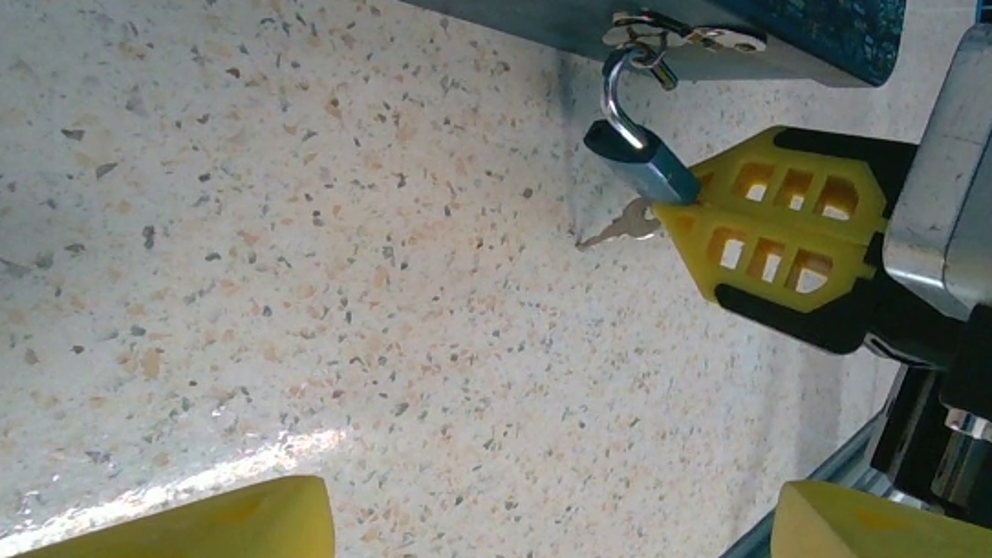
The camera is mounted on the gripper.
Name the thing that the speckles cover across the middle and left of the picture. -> It is a pale, speckled flat surface, like a countertop or floor.
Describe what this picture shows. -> A robot gripper with yellow and black fingers is at an open padlock hanging from a latch on a dark blue box, with a key beside it, above a speckled pale surface.
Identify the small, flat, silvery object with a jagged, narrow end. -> A metal key
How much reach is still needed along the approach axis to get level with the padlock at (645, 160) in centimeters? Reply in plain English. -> Estimated 10 cm.
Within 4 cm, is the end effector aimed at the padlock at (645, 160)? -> yes
